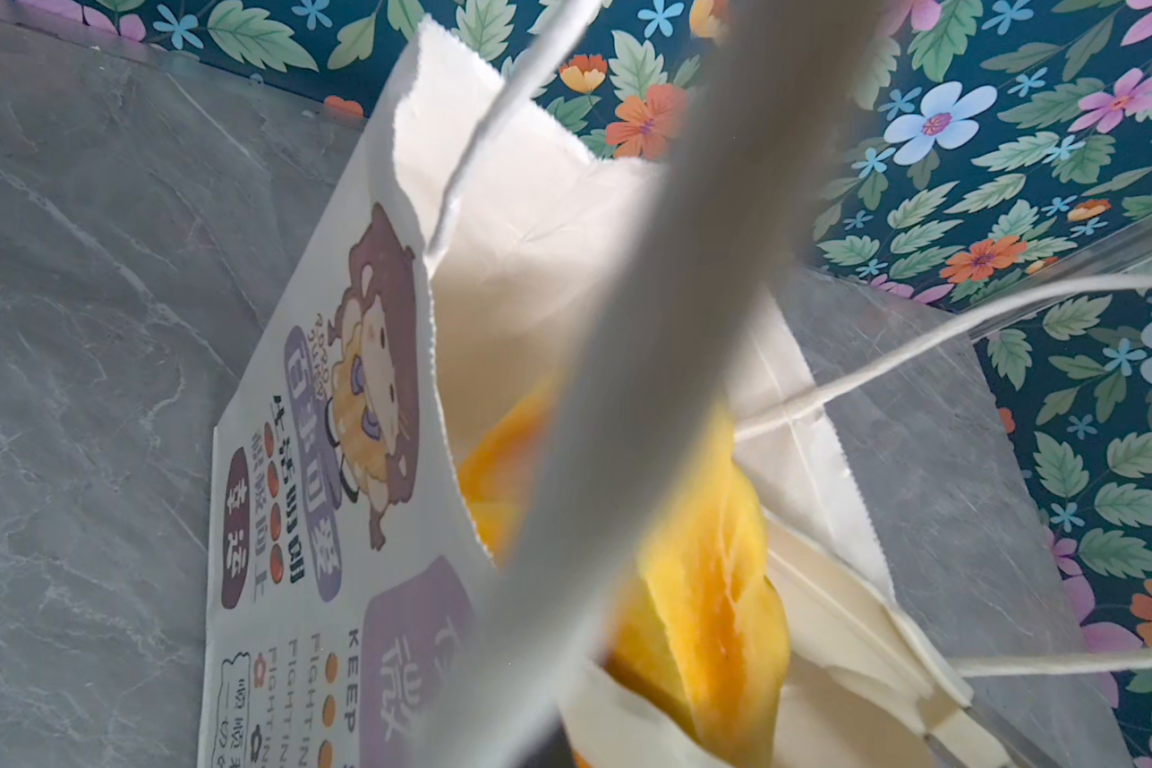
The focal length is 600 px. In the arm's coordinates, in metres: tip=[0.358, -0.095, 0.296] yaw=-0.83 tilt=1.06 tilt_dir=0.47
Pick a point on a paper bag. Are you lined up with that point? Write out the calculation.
Paper bag: pixel (393, 361)
Spot straight below the gripper: (290, 737)
Offset right in the picture ≈ -0.021 m (measured in the arm's xy plane; from this camera angle, the point appears right of the landing spot)
Offset up in the picture ≈ 0.066 m
Picture right, in the arm's axes = (cos(yaw), sin(yaw)) = (cos(-0.83), sin(-0.83)) = (0.675, -0.738)
Picture up, in the arm's axes = (-sin(yaw), cos(yaw)) = (0.738, 0.675)
Move = offset right × picture right + offset up × picture up = -0.021 × (0.675, -0.738) + 0.066 × (0.738, 0.675) = (0.035, 0.060) m
Target = tip + move = (0.358, -0.095) + (0.035, 0.060) = (0.393, -0.035) m
Distance to move = √(0.035² + 0.060²) = 0.069 m
Lined up (within 0.02 m)? 0.069 ≥ 0.02, so no
